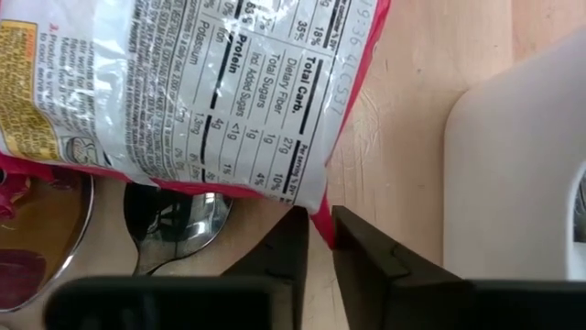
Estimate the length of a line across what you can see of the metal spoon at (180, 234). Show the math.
Physical size ≈ 3.2 cm
Opposite edges: (128, 228), (214, 238)
Size in the image = √((214 - 128)² + (238 - 228)²) = 87 px
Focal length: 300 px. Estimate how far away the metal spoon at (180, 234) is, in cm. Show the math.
Distance from the camera = focal length × physical size / size in the image = 300 × 3.2 / 87 = 11.0 cm
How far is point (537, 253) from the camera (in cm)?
7.2
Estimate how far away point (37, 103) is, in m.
0.077
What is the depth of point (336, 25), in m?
0.072
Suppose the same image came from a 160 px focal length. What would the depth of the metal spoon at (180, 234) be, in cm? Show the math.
Distance from the camera = focal length × physical size / size in the image = 160 × 3.2 / 87 = 5.9 cm
